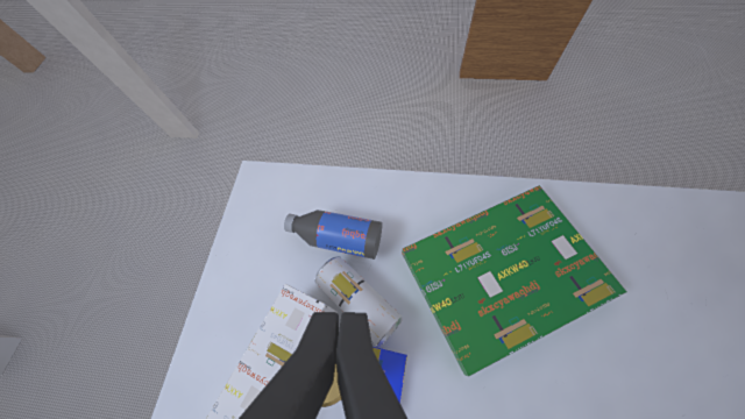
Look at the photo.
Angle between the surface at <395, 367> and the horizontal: 0 deg
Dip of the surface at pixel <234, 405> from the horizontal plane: 0 deg
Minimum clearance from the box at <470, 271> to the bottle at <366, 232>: 0.04 meters
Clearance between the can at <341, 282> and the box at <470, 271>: 0.04 meters
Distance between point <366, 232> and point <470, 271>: 0.16 meters
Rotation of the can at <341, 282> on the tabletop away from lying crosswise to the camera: 44 deg
